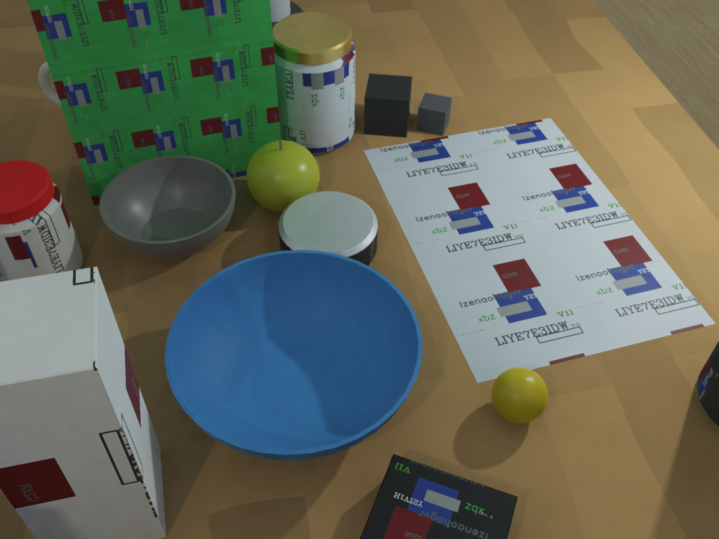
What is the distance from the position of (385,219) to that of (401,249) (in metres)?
0.041

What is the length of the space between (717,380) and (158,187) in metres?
0.490

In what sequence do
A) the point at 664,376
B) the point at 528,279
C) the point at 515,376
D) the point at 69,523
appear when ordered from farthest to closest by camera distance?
1. the point at 528,279
2. the point at 664,376
3. the point at 515,376
4. the point at 69,523

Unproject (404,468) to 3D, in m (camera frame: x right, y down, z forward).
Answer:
(0.029, 0.130, 0.487)

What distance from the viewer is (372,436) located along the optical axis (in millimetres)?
535

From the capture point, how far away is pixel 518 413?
520mm

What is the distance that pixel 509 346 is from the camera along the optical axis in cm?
59.2

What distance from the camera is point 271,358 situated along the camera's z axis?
0.576 meters

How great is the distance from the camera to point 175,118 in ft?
2.175

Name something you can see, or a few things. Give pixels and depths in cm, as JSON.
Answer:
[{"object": "jar", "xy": [315, 80], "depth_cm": 68.9}, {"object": "ball", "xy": [519, 395], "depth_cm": 51.8}]

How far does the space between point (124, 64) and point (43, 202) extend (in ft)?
0.436

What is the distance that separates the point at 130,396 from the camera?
0.434m

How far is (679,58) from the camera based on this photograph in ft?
7.598

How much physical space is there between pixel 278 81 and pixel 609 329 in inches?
14.66

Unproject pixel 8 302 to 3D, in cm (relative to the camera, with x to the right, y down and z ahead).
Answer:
(-17.6, 1.6, 37.5)

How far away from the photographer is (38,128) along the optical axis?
78.2cm

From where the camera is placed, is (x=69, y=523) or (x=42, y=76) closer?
(x=69, y=523)

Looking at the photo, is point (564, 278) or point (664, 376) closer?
point (664, 376)
